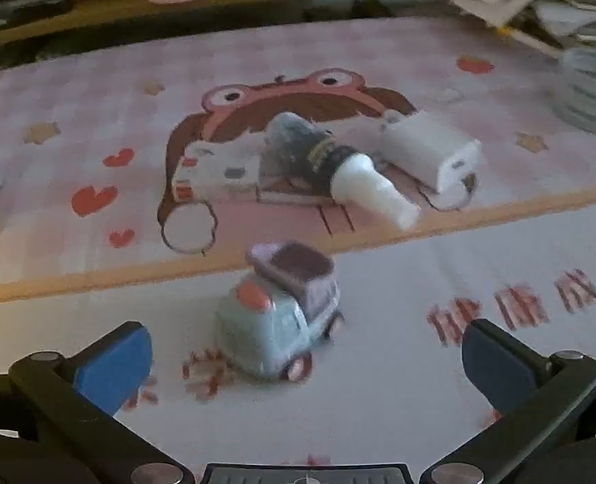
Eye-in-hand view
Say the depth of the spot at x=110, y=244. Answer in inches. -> Around 11.5 inches.
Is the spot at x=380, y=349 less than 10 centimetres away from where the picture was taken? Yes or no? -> No.
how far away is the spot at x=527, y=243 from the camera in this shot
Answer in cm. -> Around 27.5 centimetres.
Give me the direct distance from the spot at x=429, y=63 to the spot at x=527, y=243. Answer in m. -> Around 0.243 metres.
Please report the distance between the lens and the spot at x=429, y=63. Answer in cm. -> Around 44.9 centimetres.
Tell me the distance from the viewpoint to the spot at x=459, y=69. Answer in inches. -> Around 17.2 inches.
